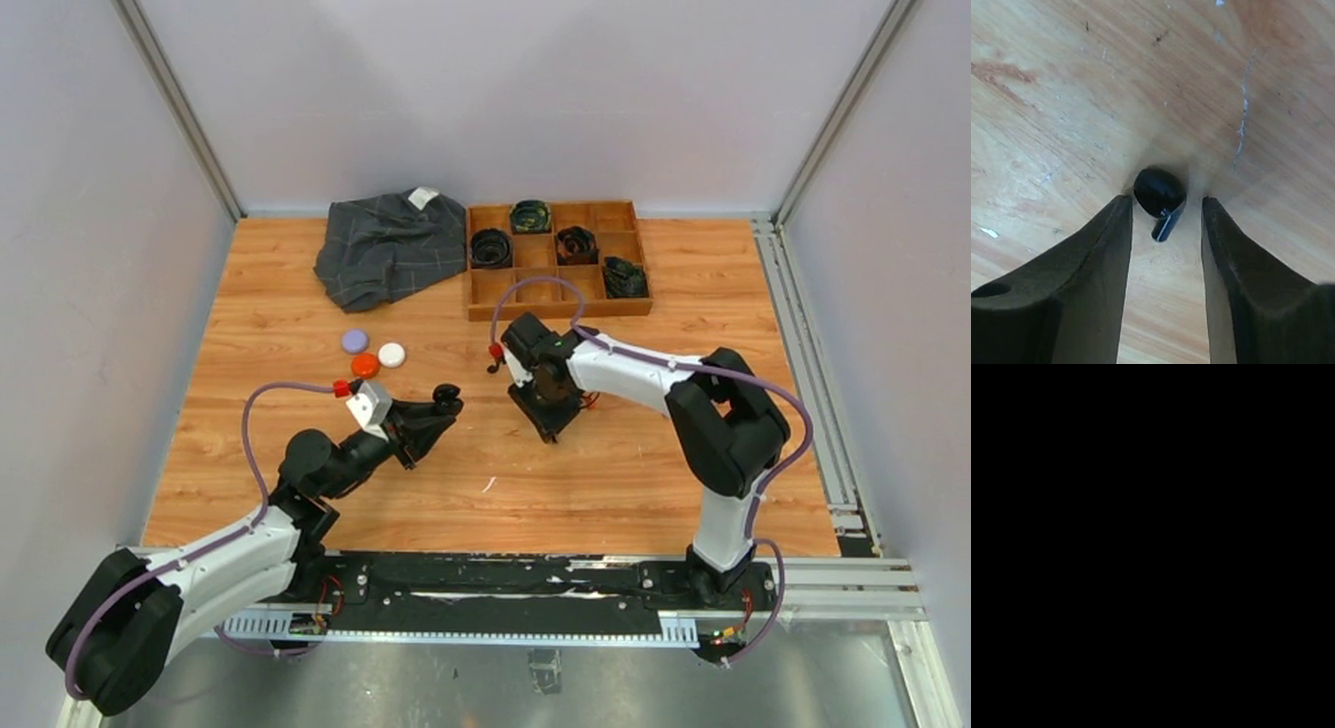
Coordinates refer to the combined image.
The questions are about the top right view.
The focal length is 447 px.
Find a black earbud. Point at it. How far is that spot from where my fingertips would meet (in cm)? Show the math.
Where the fingertips would meet: pixel (1165, 209), depth ≈ 14.9 cm
Black earbud: pixel (1160, 189), depth ≈ 14.1 cm
Ahead = object depth - fingertip depth = 14.1 - 14.9 = -0.8 cm
Right of the fingertips ≈ -0.1 cm
Down from the fingertips ≈ -0.7 cm
Straight-line distance = √(ahead² + right² + down²) = √((-0.8)² + (-0.1)² + (-0.7)²) = 1.1 cm
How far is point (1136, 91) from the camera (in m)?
0.12
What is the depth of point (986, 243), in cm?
16.9
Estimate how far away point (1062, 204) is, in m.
0.15
